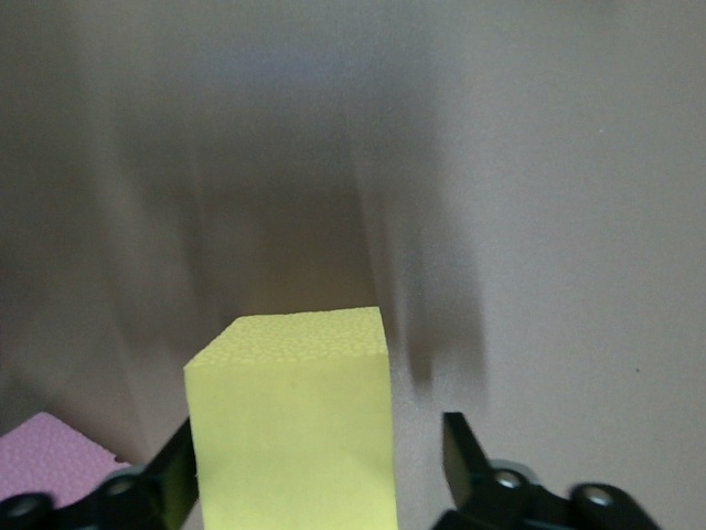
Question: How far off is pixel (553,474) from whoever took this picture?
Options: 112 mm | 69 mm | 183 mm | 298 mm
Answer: 183 mm

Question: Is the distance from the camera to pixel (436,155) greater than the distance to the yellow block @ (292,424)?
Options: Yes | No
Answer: Yes

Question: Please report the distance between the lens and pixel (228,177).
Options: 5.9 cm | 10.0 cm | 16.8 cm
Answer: 16.8 cm

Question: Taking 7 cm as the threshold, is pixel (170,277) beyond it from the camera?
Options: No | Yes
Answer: Yes

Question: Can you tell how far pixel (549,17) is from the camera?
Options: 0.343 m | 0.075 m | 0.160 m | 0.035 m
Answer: 0.160 m

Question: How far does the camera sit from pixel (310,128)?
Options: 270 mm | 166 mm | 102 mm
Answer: 166 mm

